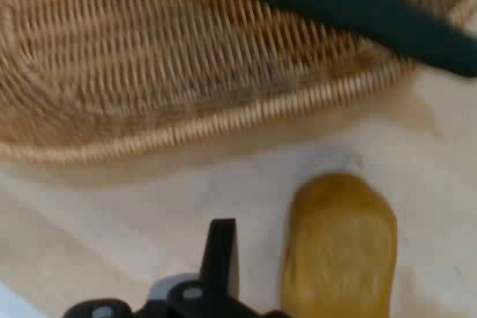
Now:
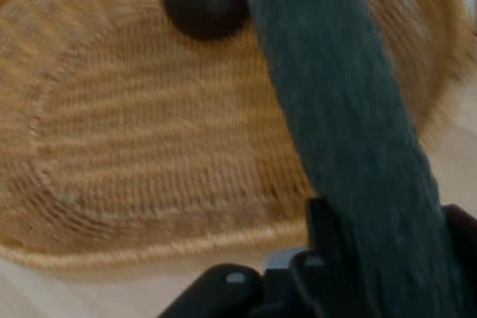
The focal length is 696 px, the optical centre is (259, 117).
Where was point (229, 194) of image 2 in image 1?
[253, 69]
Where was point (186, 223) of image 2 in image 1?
[209, 106]
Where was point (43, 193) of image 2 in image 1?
[33, 91]
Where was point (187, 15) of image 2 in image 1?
out of view
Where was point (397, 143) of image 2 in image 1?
moved
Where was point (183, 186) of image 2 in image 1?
[198, 66]
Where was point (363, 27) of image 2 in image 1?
moved
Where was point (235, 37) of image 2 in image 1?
out of view
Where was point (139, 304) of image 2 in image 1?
[165, 200]
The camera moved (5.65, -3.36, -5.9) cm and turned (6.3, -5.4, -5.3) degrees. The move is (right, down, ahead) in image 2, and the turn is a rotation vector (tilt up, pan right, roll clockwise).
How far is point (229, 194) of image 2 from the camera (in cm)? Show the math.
Match in image 1: (253, 69)
Lens distortion: small
With the camera's turn undone = (253, 69) rotated by (-6.3, 5.4, 5.3) degrees = (320, 148)
Shift in x = 320 − 229 = 91 px
Pixels from centre = 320 − 259 = 61 px
Depth = (focal length × move right − pixels from centre × move ahead) ÷ shift = (696 × 5.65 − 61 × (-5.9)) ÷ 91 = (3932.4 − (-359.9)) ÷ 91 = 4292.3 ÷ 91 = 47.2 cm
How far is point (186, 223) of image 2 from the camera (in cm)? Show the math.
Match in image 1: (209, 106)
Lens distortion: small
With the camera's turn undone = (209, 106) rotated by (-6.3, 5.4, 5.3) degrees = (272, 181)
Shift in x = 272 − 186 = 86 px
Pixels from centre = 272 − 259 = 13 px
Depth = (focal length × move right − pixels from centre × move ahead) ÷ shift = (696 × 5.65 − 13 × (-5.9)) ÷ 86 = (3932.4 − (-76.7)) ÷ 86 = 4009.1 ÷ 86 = 46.6 cm
